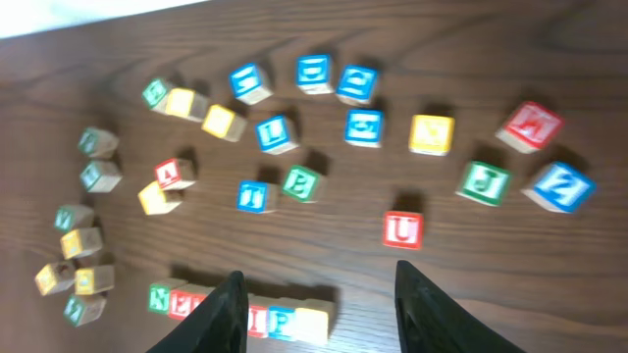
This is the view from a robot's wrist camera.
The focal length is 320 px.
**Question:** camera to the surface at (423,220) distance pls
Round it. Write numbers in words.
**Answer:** Thirty centimetres

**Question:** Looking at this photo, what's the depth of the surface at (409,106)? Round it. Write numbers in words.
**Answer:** Thirty-two centimetres

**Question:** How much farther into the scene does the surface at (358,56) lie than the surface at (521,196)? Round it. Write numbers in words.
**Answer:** Six centimetres

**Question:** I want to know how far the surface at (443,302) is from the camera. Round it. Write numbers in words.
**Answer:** Seven centimetres

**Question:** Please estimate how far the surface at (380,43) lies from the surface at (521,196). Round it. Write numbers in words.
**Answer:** Twenty centimetres

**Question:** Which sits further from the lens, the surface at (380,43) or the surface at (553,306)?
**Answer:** The surface at (380,43)

